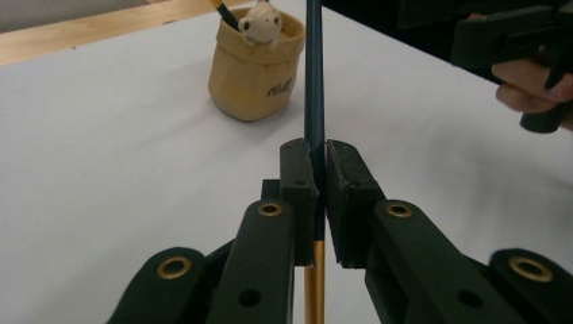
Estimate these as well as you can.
What is the distance between the camera and point x=516, y=143? Roughly is fine. Reply in plain English. Answer: Point x=516, y=143 lies at roughly 0.34 meters from the camera.
farther from camera: point x=412, y=142 than point x=126, y=251? Answer: yep
How far is point x=106, y=56 from me, looking through this camera? Roughly is fine. Reply in plain English. Answer: Looking through the camera, point x=106, y=56 is about 0.30 meters away.
How far apart are point x=345, y=278 and point x=410, y=70 in real space, point to point? Roughly is fine. Reply in plain English. Answer: Point x=345, y=278 and point x=410, y=70 are 0.34 meters apart.
If I'm looking through this camera, how far away is point x=350, y=70? Roughly is fine. Reply in plain English. Answer: The z-distance from the camera to point x=350, y=70 is 0.39 meters.
Which is closest to the camera between point x=410, y=70 and point x=345, y=278? Reply in plain English. Answer: Of point x=345, y=278 and point x=410, y=70, the one nearer the lens is point x=345, y=278.
